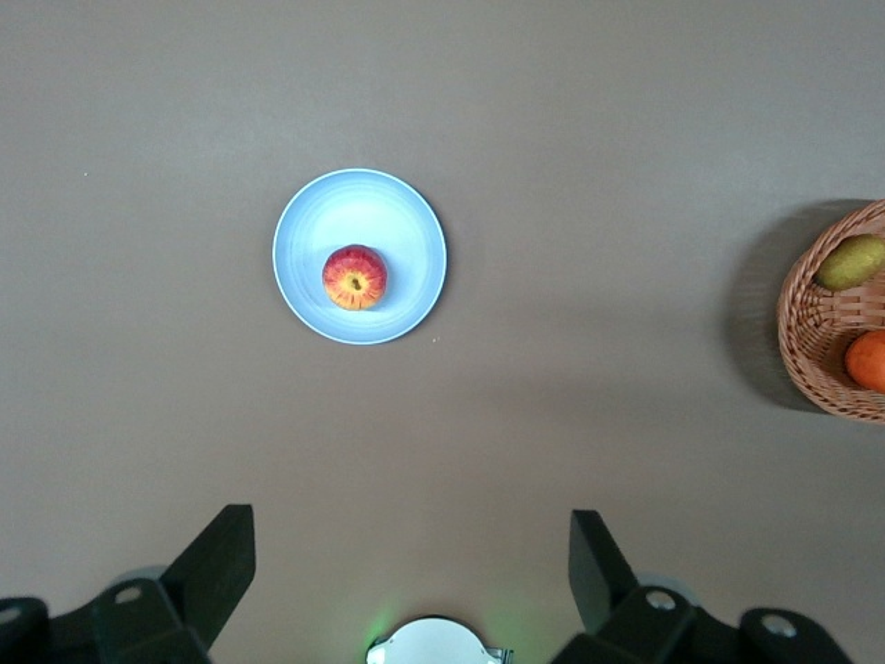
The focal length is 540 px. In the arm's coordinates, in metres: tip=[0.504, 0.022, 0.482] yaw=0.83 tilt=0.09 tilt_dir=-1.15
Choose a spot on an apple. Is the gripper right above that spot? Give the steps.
Apple: pixel (354, 270)
Going straight down, the gripper lands at: (453, 319)
Offset right in the image ≈ -0.103 m
Offset up in the image ≈ 0.063 m
Image right, in the arm's axes = (cos(yaw), sin(yaw)) = (cos(0.83), sin(0.83)) = (0.675, 0.738)
Image up, in the arm's axes = (-sin(yaw), cos(yaw)) = (-0.738, 0.675)
Move = offset right * image right + offset up * image up = -0.103 * (0.675, 0.738) + 0.063 * (-0.738, 0.675) = (-0.116, -0.033) m
New position = tip + move = (0.504, 0.022) + (-0.116, -0.033) = (0.388, -0.011) m
Length of the move = sqrt((-0.116)^2 + (-0.033)^2) = 0.121 m
Lined up (within 0.02 m)? 0.121 >= 0.02, so no
